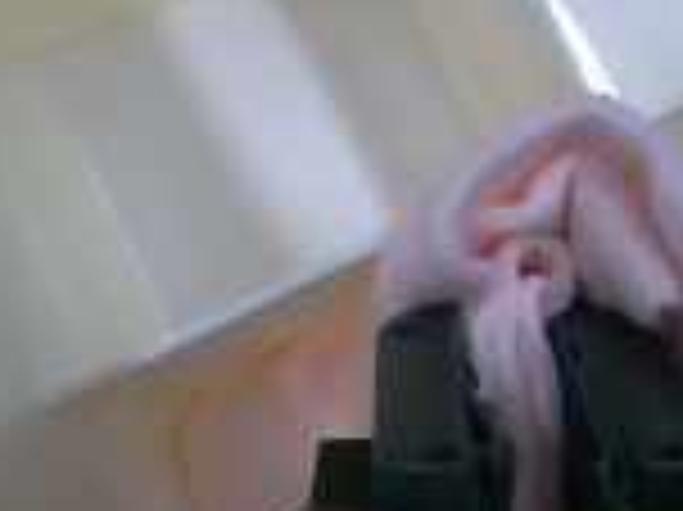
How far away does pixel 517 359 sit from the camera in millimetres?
92

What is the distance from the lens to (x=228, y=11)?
157 millimetres

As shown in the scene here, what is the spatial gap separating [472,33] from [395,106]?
0.82 inches

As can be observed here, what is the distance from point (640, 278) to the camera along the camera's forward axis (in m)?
0.092

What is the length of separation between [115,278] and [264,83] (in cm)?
3.7

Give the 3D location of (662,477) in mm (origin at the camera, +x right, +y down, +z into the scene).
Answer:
(24, 16, 70)

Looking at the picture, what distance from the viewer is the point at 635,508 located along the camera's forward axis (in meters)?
0.071

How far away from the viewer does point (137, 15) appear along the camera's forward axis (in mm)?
155

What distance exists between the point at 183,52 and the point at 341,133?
27 millimetres

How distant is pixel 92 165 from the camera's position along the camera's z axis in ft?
0.502

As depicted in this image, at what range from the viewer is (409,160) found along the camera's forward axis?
15.2cm

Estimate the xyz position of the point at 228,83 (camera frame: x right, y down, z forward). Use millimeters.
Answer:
(-17, -26, 155)

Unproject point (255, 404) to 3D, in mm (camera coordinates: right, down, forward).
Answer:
(-12, 22, 143)

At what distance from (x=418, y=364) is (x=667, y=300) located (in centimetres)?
2.5

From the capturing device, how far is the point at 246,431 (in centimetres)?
14.2

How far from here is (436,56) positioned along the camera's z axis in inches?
6.09
